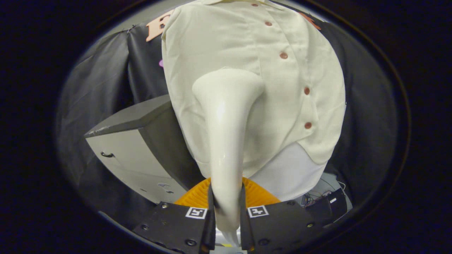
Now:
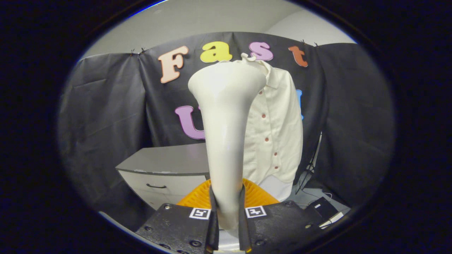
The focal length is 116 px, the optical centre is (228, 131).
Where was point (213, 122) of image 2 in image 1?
moved
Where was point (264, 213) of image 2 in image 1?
on the gripper
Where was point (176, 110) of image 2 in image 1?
[160, 63]
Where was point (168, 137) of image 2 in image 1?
[152, 94]
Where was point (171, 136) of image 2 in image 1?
[155, 92]
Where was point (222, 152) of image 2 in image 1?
moved
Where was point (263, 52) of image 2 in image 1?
out of view
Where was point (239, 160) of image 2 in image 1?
moved
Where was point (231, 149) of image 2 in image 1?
moved
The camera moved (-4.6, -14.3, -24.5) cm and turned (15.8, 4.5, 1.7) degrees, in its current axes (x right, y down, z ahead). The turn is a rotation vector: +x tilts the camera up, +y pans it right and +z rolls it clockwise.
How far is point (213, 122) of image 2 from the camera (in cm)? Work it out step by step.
Match in image 1: it moved, so can't triangulate
Depth ≈ 10.0 cm
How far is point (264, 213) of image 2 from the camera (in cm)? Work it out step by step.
Match in image 1: it moves with the camera, so can't triangulate
Depth ≈ 5.6 cm
